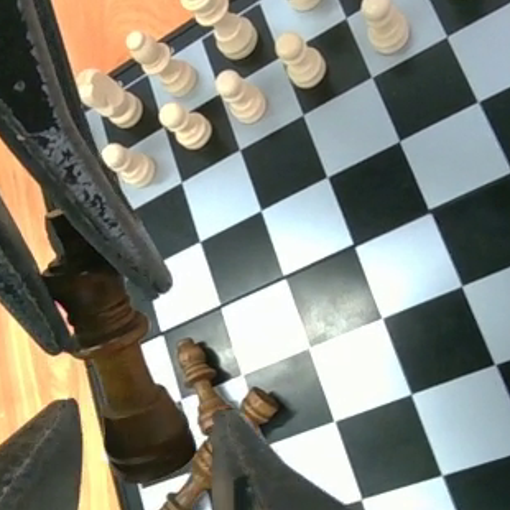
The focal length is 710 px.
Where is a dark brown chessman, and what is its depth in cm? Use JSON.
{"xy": [147, 441], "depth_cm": 13.5}
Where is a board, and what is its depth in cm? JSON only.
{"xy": [491, 236], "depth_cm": 26.1}
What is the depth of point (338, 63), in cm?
30.1
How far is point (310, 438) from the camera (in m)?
0.285
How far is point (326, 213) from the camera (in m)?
0.294
